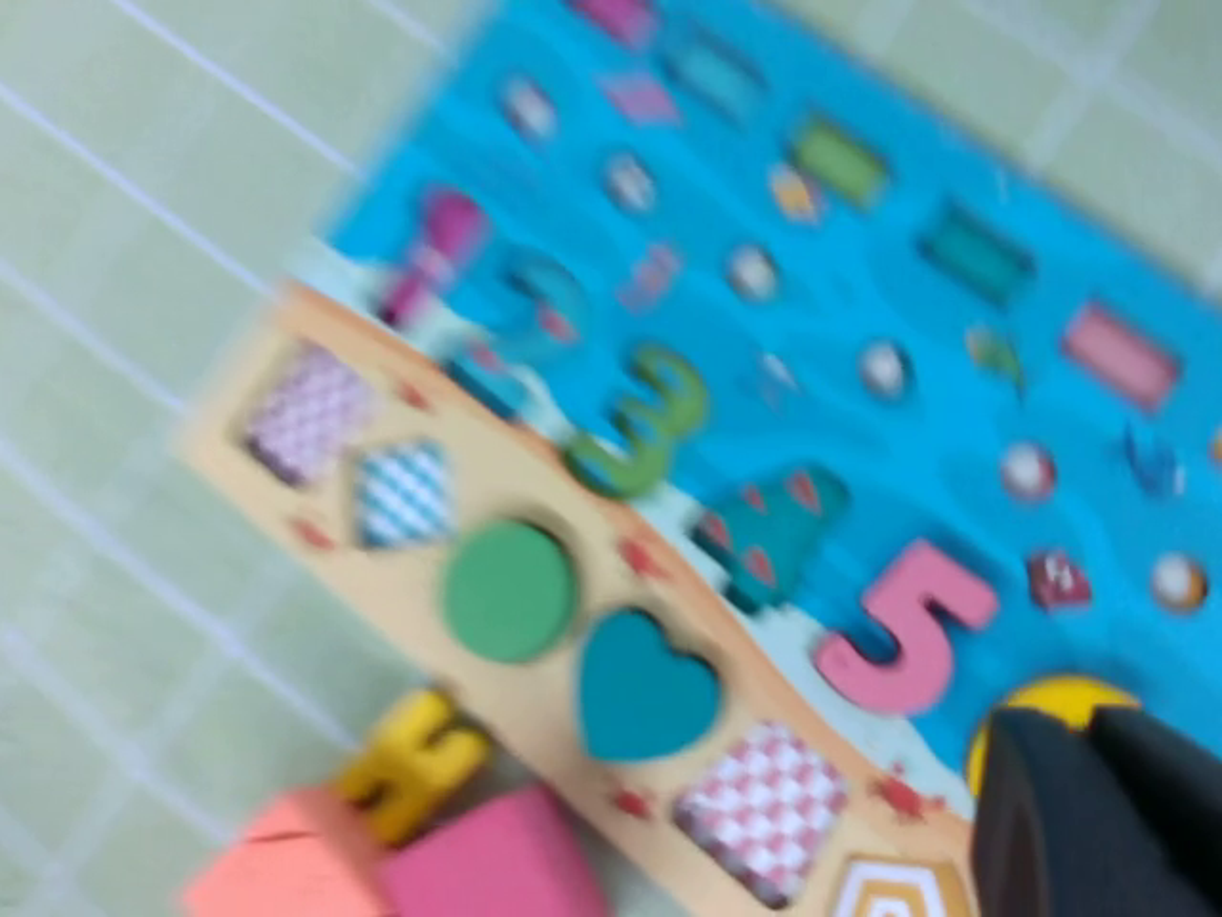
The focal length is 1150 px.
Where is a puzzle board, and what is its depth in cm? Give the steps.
Location: (701, 405)
Opposite edges: (535, 767), (1024, 180)
Size in the image = √((1024 - 535)² + (767 - 180)²) = 764 px
True size ≈ 18.9 cm
Depth = focal length · true size / size in the image = 1150 · 18.9 / 764 = 28.4 cm
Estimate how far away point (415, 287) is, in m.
0.312
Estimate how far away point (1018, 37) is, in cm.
28.9
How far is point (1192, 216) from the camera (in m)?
0.277
